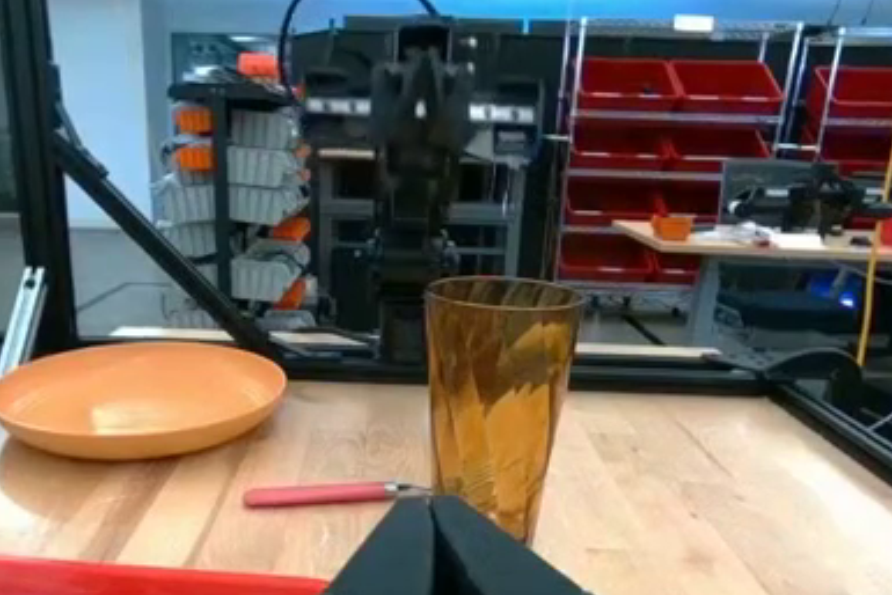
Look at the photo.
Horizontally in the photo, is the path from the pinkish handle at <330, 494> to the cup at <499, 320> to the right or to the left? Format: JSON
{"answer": "right"}
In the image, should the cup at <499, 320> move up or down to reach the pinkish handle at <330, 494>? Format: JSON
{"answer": "down"}
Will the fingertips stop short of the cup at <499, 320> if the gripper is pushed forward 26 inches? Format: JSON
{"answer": false}
